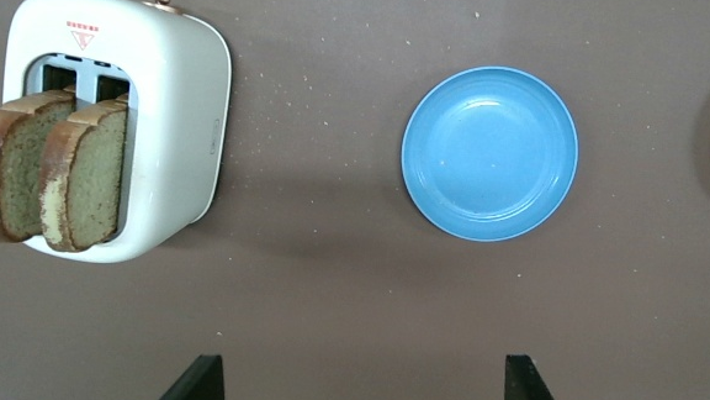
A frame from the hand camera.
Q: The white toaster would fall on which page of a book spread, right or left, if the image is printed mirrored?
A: Right.
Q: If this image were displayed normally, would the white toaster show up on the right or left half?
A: Left.
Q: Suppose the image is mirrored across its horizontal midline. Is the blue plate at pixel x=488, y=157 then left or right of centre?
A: Right.
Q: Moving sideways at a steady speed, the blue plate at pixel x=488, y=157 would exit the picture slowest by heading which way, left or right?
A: Left.
